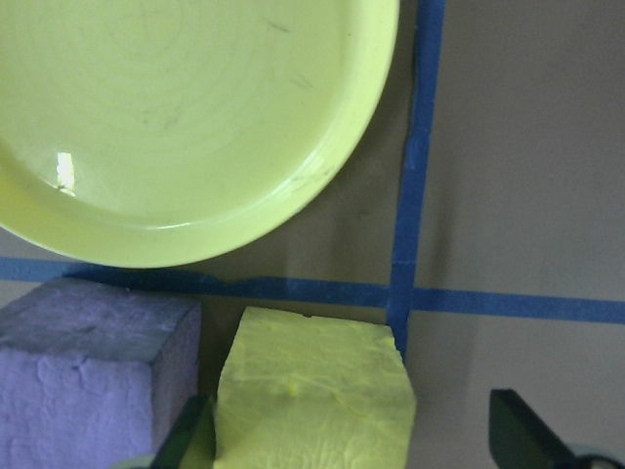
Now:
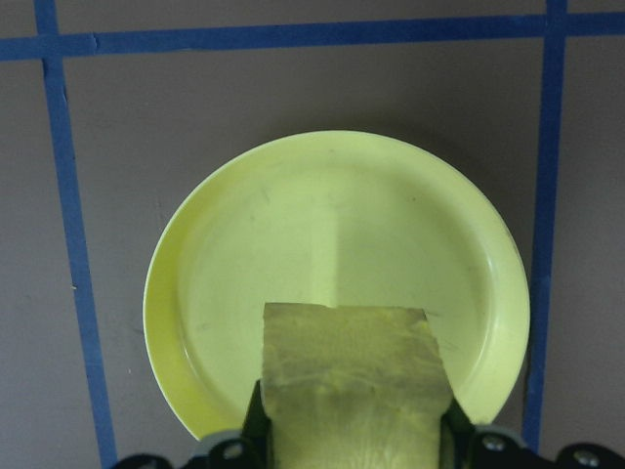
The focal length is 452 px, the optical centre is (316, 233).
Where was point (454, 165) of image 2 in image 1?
out of view
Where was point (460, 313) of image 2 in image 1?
[318, 32]
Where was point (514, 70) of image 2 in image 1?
out of view
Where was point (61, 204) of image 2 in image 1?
out of view
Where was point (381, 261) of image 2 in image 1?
out of view
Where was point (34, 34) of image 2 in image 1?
out of view
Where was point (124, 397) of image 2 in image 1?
out of view
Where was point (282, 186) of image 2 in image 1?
out of view
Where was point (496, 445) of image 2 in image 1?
on the gripper
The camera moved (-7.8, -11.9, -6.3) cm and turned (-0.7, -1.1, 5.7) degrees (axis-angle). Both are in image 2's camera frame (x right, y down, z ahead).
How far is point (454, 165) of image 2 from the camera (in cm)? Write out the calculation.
Same point in image 1: out of view, so can't triangulate
Estimated depth ≈ 22.1 cm
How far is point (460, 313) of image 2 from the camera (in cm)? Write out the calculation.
Same point in image 1: (318, 32)
Lens distortion: small
Without the rotation = (318, 32) rotated by (0.7, 1.1, -5.7) degrees = (306, 26)
Shift in y = 26 - 313 = -287 px
Pixels from centre = 26 - 233 = -207 px
Depth = (focal length · move down - pixels from centre · move ahead) / shift = (452 · (-11.9) - (-207) · (-6.3)) / (-287) = (-5378.8 - 1304.1) / (-287) = -6682.9 / (-287) = 23.3 cm
